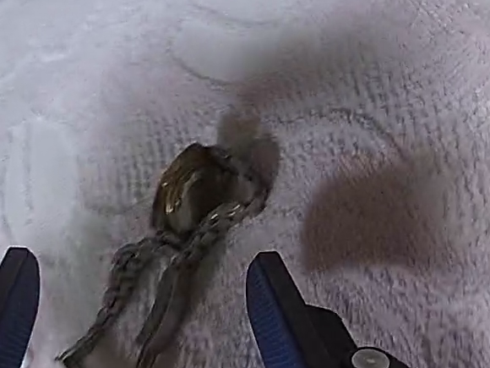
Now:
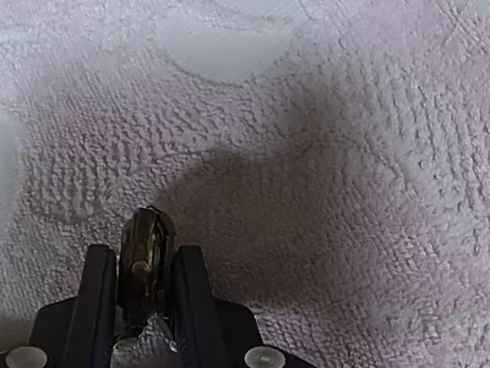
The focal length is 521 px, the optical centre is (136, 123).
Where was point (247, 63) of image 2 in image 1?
[246, 63]
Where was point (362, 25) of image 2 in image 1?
[338, 20]
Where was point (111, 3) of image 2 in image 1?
[133, 20]
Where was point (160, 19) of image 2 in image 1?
[174, 31]
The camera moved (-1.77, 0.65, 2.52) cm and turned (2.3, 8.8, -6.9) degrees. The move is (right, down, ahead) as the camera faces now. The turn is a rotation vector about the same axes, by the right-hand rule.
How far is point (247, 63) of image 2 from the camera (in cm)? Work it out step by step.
Match in image 1: (246, 63)
Lens distortion: small
With the camera's turn undone = (246, 63) rotated by (-2.3, -8.8, 6.9) degrees = (169, 94)
Disparity in x = 169 - 247 = -78 px
Pixels from centre = 169 - 136 = 33 px
Depth = (focal length × move right - pixels from centre × move ahead) / disparity = (521 × (-1.77) - 33 × 2.52) / (-78) = (-922.17 - 83.16) / (-78) = -1005.33 / (-78) = 12.9 cm
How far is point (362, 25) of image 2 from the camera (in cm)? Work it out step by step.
Match in image 1: (338, 20)
Lens distortion: too large to triangulate
Estimated depth ≈ 11.6 cm
